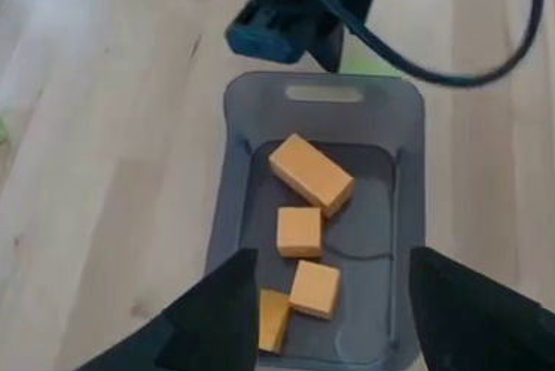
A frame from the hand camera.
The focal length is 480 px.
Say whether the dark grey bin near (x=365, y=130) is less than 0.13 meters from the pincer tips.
No
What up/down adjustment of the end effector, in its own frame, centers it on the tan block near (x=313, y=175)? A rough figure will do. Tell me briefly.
Move the gripper 0.05 meters down.
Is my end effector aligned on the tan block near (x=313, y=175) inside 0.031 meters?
No
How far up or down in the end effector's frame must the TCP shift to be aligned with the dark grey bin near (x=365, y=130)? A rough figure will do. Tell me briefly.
Move 0.03 meters down.
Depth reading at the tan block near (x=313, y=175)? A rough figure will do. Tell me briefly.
0.36 meters from the camera.
